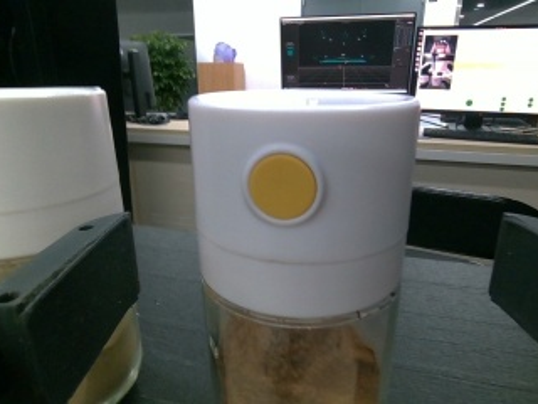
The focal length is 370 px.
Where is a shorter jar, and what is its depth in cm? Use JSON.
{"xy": [303, 244], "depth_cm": 7.8}
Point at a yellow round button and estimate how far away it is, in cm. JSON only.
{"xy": [283, 186], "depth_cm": 7.4}
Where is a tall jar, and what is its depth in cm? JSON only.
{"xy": [17, 184], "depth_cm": 10.4}
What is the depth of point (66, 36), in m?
1.267
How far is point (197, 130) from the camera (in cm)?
8.3
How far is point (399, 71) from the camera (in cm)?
162.3
